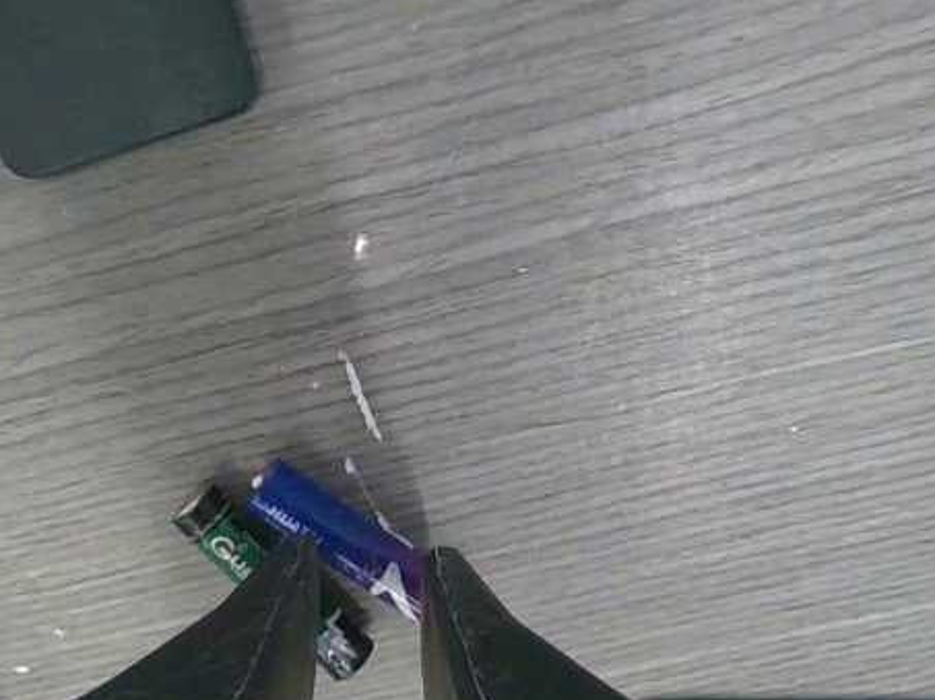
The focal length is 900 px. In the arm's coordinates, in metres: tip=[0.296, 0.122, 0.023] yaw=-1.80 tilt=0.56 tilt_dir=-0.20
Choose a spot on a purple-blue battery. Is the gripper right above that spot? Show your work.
Purple-blue battery: pixel (292, 502)
Spot straight below the gripper: (367, 554)
Gap right in the image ≈ -0.012 m
Gap up in the image ≈ 0.009 m
Image right, in the arm's axes = (cos(yaw), sin(yaw)) = (cos(-1.80), sin(-1.80)) = (-0.227, -0.974)
Image up, in the arm's axes = (-sin(yaw), cos(yaw)) = (0.974, -0.227)
Move = gap right * image right + gap up * image up = -0.012 * (-0.227, -0.974) + 0.009 * (0.974, -0.227) = (0.011, 0.010) m
Goal = tip + move = (0.296, 0.122) + (0.011, 0.010) = (0.307, 0.132) m
Length of the move = sqrt(0.011^2 + 0.010^2) = 0.015 m
Lined up (within 0.02 m)? 0.015 < 0.02, so yes
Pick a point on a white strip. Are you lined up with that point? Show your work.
White strip: pixel (345, 360)
Spot straight below the gripper: (367, 554)
Gap right in the image ≈ -0.003 m
Gap up in the image ≈ 0.032 m
Image right, in the arm's axes = (cos(yaw), sin(yaw)) = (cos(-1.80), sin(-1.80)) = (-0.227, -0.974)
Image up, in the arm's axes = (-sin(yaw), cos(yaw)) = (0.974, -0.227)
Move = gap right * image right + gap up * image up = -0.003 * (-0.227, -0.974) + 0.032 * (0.974, -0.227) = (0.032, -0.004) m
Goal = tip + move = (0.296, 0.122) + (0.032, -0.004) = (0.328, 0.118) m
Length of the move = sqrt(0.032^2 + (-0.004)^2) = 0.032 m
Lined up (within 0.02 m)? 0.032 >= 0.02, so no
